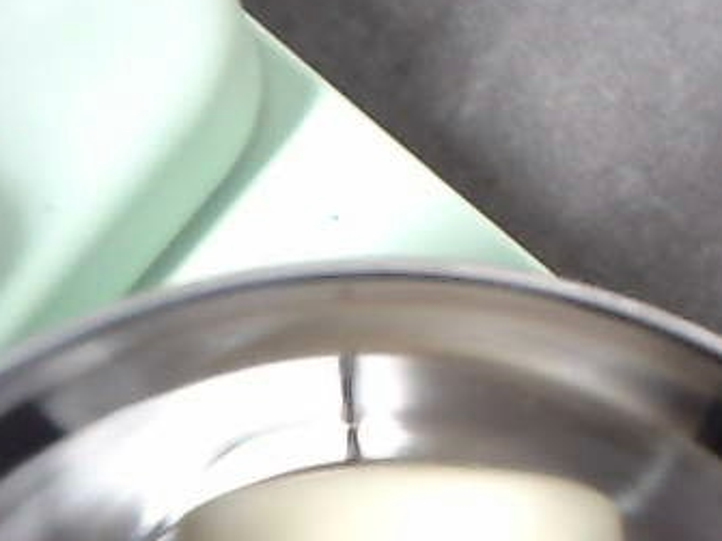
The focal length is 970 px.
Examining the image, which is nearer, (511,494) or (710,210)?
(511,494)

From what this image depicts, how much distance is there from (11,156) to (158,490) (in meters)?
0.06

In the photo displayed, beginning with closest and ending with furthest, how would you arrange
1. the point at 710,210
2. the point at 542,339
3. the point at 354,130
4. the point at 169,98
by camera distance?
the point at 542,339 → the point at 169,98 → the point at 354,130 → the point at 710,210

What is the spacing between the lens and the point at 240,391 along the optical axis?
0.385 feet

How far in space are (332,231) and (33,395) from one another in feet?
0.26

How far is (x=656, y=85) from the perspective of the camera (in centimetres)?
24.8

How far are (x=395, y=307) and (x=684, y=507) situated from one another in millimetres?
46

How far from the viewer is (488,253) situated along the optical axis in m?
0.17

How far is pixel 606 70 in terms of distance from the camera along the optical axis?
0.814 ft

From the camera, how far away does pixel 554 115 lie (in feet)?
0.81

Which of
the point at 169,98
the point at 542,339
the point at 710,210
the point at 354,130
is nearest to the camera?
the point at 542,339

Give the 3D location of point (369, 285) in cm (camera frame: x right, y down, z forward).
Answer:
(0.1, 0.2, 10.2)

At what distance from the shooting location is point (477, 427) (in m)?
0.12

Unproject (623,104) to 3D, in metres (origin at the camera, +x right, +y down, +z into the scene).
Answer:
(0.066, -0.041, 0.247)

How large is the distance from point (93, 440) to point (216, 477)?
0.070ft

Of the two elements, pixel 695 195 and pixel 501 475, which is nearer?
pixel 501 475

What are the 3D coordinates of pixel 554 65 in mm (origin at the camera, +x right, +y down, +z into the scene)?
(49, -51, 248)

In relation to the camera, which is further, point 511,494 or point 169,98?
point 169,98

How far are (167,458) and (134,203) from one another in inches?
1.83

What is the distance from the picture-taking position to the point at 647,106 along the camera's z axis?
0.810 ft

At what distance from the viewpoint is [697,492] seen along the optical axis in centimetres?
11.4

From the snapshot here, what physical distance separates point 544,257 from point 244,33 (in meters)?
0.11

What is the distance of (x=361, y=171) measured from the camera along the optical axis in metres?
0.17
